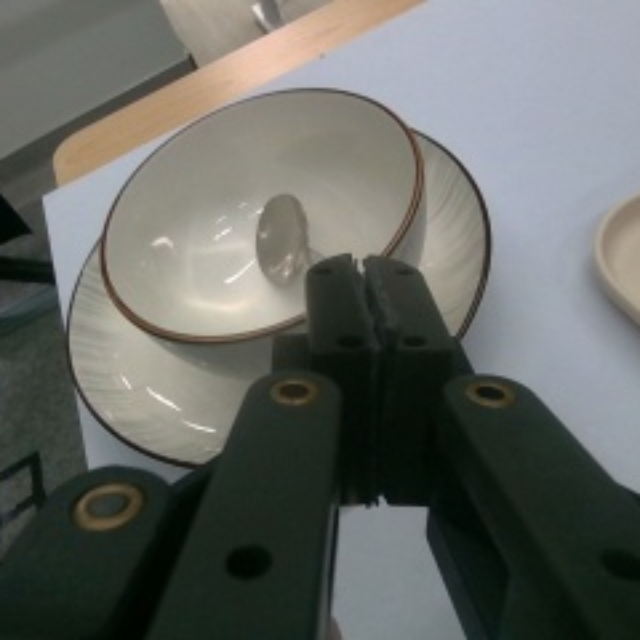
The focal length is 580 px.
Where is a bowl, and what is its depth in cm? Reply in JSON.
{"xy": [318, 145], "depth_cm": 22.7}
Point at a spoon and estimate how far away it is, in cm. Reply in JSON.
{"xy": [284, 222], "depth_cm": 22.6}
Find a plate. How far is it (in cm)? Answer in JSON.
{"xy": [161, 388], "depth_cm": 23.1}
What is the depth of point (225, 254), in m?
0.24
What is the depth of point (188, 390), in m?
0.23
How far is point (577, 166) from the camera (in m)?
0.26
